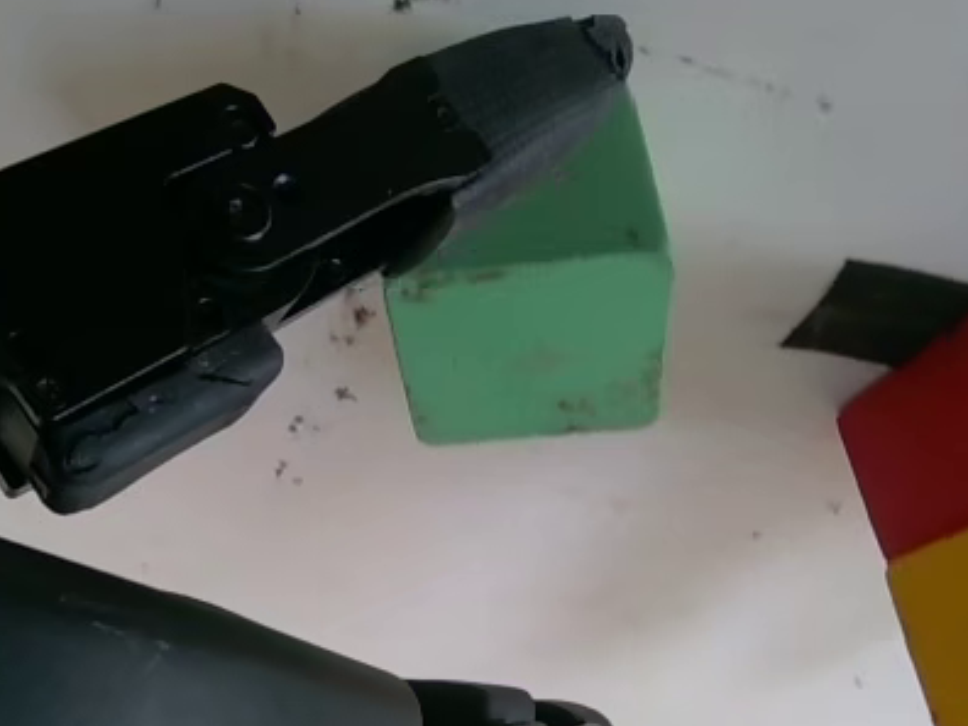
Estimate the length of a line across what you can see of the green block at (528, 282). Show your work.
Physical span ≈ 4.5 cm
Endpoints: (391, 312), (668, 253)
Span in pixels = √((668 - 391)² + (312 - 253)²) = 283 px
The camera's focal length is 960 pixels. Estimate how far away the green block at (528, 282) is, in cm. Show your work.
Distance = focal length × physical span / span in pixels = 960 × 4.5 / 283 = 15.3 cm
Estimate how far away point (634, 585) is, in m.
0.33
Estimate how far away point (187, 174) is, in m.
0.09
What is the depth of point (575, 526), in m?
0.30
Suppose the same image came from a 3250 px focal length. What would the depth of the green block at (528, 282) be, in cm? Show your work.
Distance = focal length × physical span / span in pixels = 3250 × 4.5 / 283 = 51.7 cm
